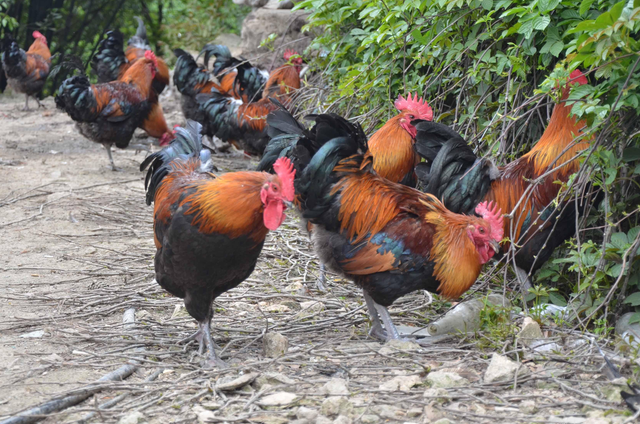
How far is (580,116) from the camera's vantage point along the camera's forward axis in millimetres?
3468

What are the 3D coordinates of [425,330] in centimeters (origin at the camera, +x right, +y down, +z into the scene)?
(73, 82, 416)

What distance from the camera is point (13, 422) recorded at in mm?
2757

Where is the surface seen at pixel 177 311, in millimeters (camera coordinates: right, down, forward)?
(-1058, 736, 4452)

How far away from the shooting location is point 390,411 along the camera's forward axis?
2.97 metres

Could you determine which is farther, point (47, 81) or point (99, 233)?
point (47, 81)

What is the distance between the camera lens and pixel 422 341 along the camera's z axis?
3966mm

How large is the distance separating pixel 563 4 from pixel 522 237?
1.59 meters

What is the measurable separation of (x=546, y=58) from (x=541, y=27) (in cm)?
42

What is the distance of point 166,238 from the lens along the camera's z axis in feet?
11.5

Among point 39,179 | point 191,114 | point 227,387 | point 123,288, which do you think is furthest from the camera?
point 191,114

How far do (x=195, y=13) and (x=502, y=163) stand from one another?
1268cm

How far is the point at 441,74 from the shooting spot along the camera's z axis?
5.37 metres

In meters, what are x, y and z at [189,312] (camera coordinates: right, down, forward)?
(-0.80, 0.61, 3.69)

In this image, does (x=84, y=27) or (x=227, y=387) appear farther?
(x=84, y=27)

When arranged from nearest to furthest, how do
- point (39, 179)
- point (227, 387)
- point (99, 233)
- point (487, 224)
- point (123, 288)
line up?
point (227, 387) < point (487, 224) < point (123, 288) < point (99, 233) < point (39, 179)

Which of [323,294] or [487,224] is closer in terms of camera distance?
[487,224]

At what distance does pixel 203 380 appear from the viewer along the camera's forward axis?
3.35m

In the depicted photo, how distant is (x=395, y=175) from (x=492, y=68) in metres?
1.13

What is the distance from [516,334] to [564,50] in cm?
222

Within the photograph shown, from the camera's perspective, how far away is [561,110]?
4.21 m

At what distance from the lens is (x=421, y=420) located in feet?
9.54

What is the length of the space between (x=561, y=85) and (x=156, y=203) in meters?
2.70
